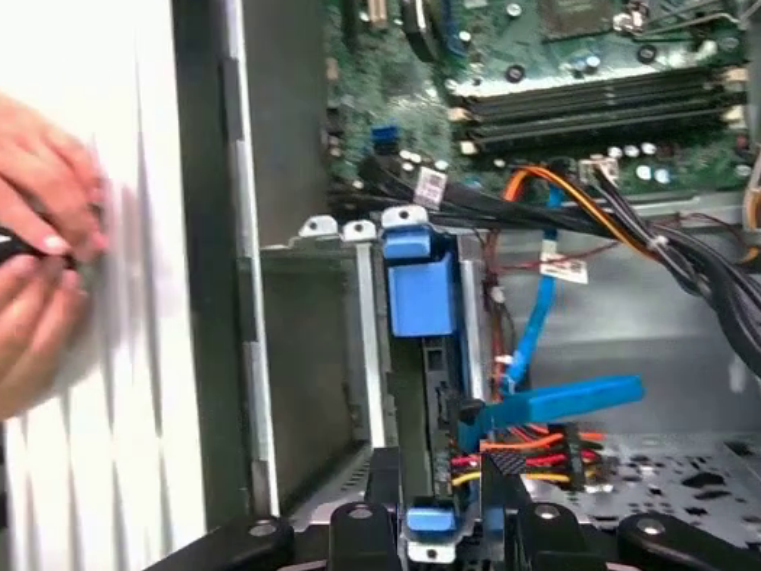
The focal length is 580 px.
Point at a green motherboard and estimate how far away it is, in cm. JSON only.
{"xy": [505, 34], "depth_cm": 34.7}
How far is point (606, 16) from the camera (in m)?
0.33
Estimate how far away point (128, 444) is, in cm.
42.1
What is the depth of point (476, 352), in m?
0.22
